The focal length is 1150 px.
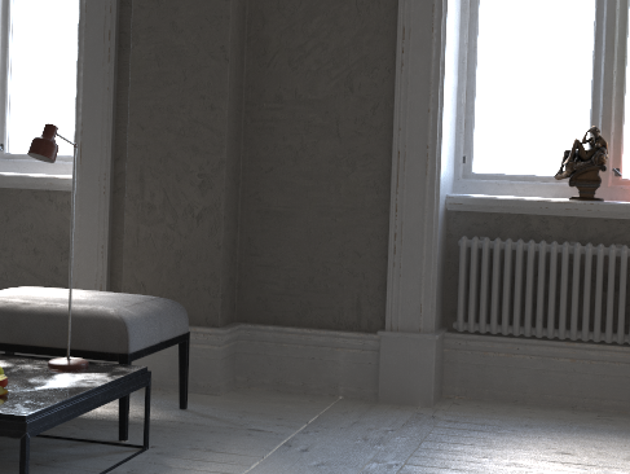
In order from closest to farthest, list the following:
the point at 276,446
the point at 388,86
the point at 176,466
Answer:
the point at 176,466
the point at 276,446
the point at 388,86

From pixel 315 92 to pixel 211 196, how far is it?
65 centimetres

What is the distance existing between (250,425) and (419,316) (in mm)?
918

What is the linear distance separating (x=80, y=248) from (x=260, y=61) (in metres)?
1.22

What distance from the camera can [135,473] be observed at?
379 cm

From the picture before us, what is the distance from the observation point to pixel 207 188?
4997 millimetres

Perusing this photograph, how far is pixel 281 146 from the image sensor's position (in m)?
5.10

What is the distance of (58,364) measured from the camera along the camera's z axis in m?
3.96

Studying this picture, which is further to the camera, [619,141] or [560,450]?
[619,141]

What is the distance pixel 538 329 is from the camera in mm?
4950

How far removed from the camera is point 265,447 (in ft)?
13.7

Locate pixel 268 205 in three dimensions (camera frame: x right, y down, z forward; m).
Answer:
(-0.21, -0.14, 5.13)

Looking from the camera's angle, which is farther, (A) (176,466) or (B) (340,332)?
(B) (340,332)

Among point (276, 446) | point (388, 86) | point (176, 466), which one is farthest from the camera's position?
point (388, 86)

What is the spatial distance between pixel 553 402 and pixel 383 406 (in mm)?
756

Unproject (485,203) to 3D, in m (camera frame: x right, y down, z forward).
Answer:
(0.75, -0.15, 5.03)

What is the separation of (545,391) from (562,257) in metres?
0.61

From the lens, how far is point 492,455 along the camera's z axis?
417 cm

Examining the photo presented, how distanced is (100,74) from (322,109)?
1.07 meters

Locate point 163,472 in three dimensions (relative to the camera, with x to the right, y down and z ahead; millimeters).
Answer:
(-495, 768, 3812)

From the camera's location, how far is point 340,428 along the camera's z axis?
14.8ft

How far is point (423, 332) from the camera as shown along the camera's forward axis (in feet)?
16.3

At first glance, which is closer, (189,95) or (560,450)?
(560,450)
